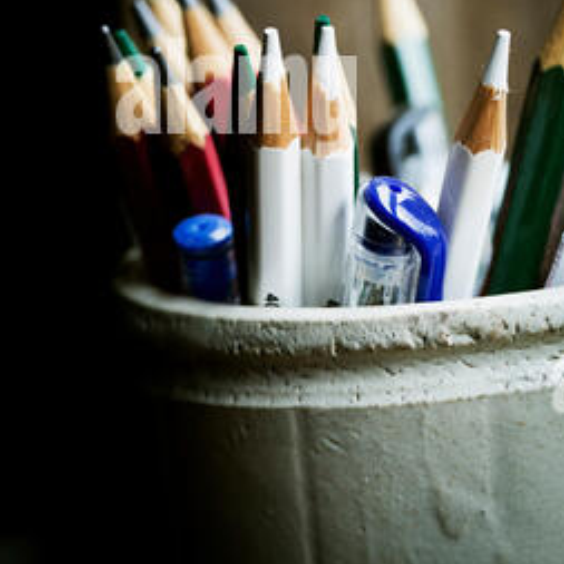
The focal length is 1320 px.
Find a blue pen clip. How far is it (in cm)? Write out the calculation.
Pixel: (413, 230)
Edge pixels: (382, 177), (442, 297)
Size in the image = √((442 − 382)² + (297 − 177)²) = 134 px
Actual size ≈ 2.0 cm
Depth = focal length × actual size ÷ size in the image = 1320 × 2.0 ÷ 134 = 19.7 cm
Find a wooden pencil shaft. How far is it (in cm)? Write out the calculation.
Pixel: (475, 174)
Edge pixels: (453, 297), (500, 32)
Size in the image = √((500 − 453)² + (297 − 32)²) = 269 px
Actual size ≈ 4.1 cm
Depth = focal length × actual size ÷ size in the image = 1320 × 4.1 ÷ 269 = 20.1 cm
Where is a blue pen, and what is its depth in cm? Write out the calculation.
Pixel: (395, 248)
Edge pixels: (393, 179), (395, 302)
Size in the image = √((395 − 393)² + (302 − 179)²) = 123 px
Actual size ≈ 1.8 cm
Depth = focal length × actual size ÷ size in the image = 1320 × 1.8 ÷ 123 = 19.3 cm
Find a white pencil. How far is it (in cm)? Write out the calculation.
Pixel: (326, 174)
Edge pixels: (324, 304), (328, 25)
Size in the image = √((328 − 324)² + (304 − 25)²) = 279 px
Actual size ≈ 4.3 cm
Depth = focal length × actual size ÷ size in the image = 1320 × 4.3 ÷ 279 = 20.3 cm
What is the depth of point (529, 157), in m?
0.21
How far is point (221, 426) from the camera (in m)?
0.20
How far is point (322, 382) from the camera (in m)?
0.19
